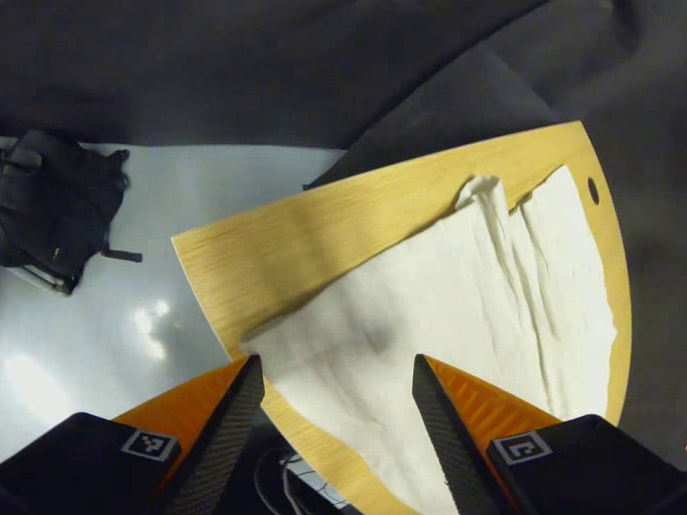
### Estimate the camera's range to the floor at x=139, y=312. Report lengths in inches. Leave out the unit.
32.5

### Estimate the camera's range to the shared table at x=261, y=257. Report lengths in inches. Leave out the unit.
7.8

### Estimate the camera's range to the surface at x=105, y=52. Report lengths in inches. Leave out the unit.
12.6

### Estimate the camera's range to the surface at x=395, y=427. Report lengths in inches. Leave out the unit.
8.3

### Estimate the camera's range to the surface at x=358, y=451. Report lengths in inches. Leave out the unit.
7.8

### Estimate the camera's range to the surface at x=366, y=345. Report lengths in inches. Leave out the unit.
8.3

